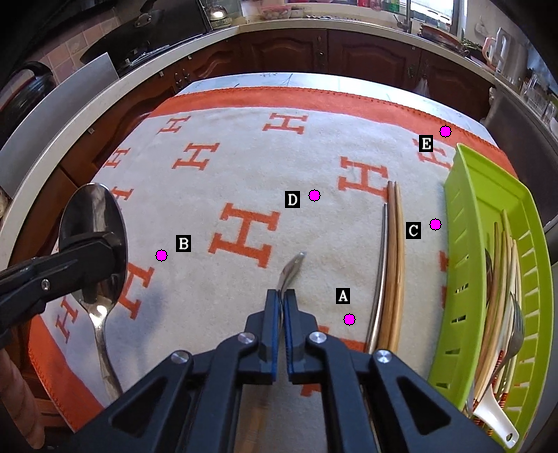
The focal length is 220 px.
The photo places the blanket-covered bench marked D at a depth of 166 millimeters.
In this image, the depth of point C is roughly 143 millimeters.
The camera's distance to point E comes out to 207 millimeters.
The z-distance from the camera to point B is 154 millimeters.
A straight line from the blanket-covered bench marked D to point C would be 107 millimeters long.
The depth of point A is 120 millimeters.
